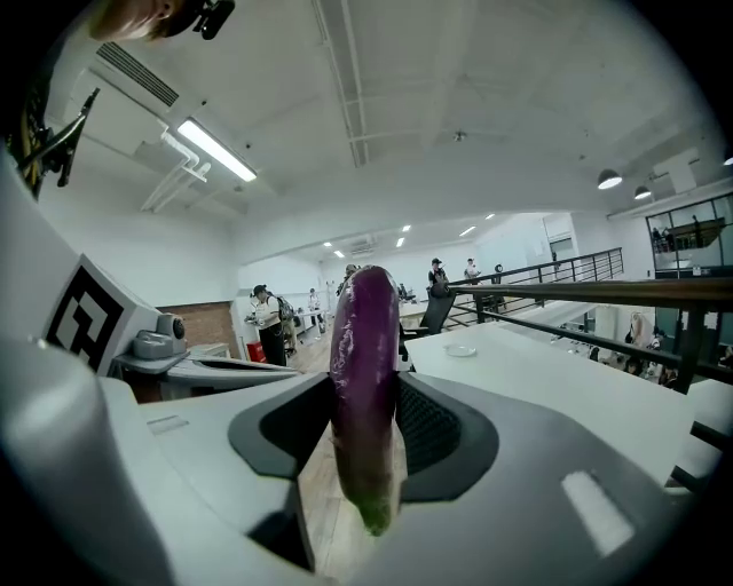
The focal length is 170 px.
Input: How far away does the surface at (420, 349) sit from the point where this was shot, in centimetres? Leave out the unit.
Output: 92.3
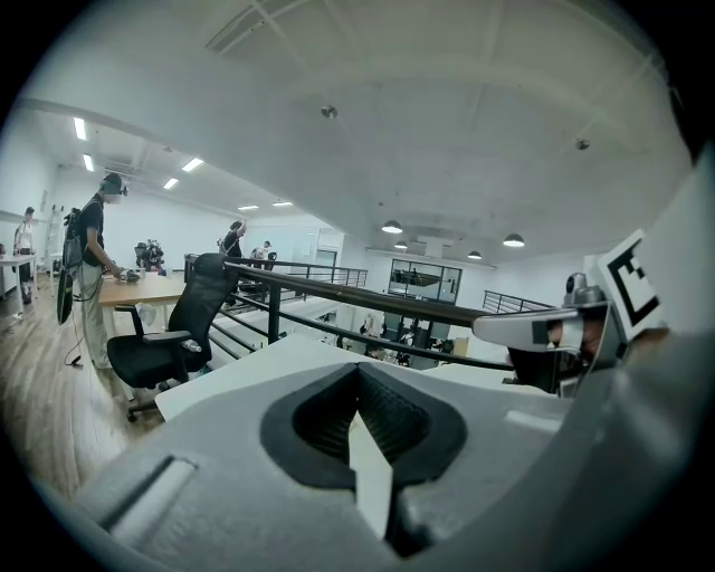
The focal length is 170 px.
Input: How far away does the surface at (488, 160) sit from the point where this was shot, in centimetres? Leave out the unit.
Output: 225.8
